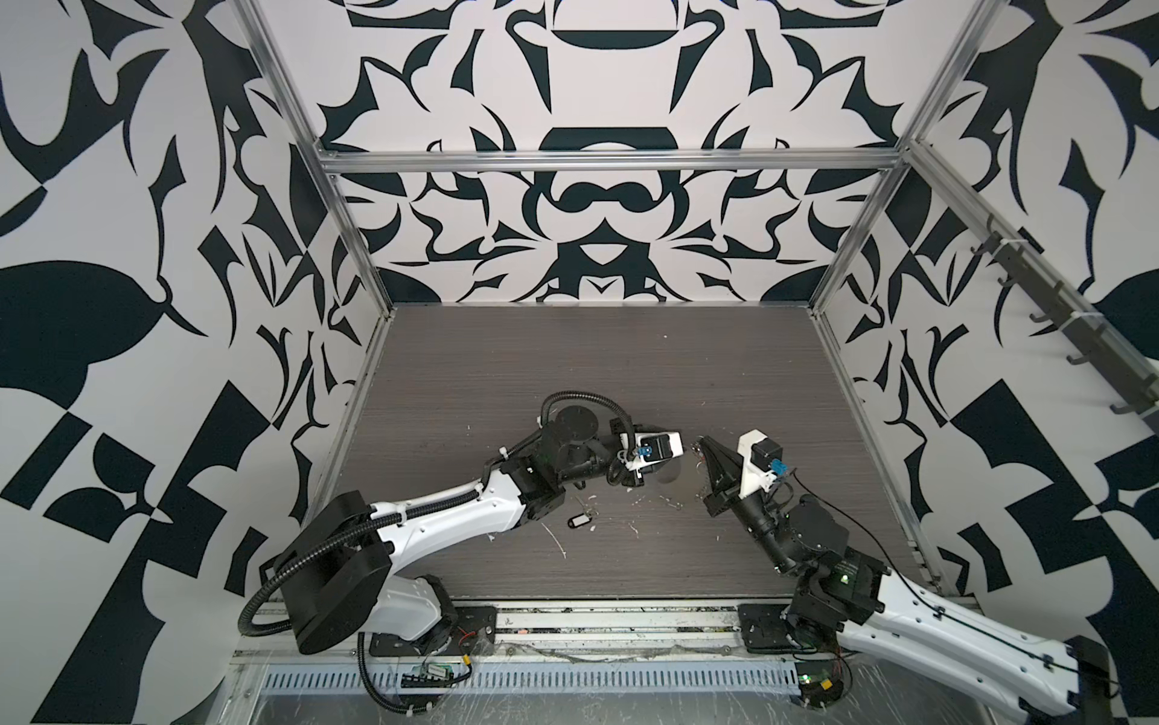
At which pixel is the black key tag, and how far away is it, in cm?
(574, 522), 87.0 cm
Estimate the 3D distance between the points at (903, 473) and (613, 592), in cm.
66.7
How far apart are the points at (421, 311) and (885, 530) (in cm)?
116.8
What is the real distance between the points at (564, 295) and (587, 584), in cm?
73.5
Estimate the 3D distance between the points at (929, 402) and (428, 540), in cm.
93.8
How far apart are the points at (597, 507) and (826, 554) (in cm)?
44.3
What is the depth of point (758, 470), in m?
0.587
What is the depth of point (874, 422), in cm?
106.1
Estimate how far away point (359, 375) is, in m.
1.162
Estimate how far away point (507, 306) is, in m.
1.256
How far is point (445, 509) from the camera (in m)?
0.492
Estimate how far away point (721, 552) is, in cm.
84.5
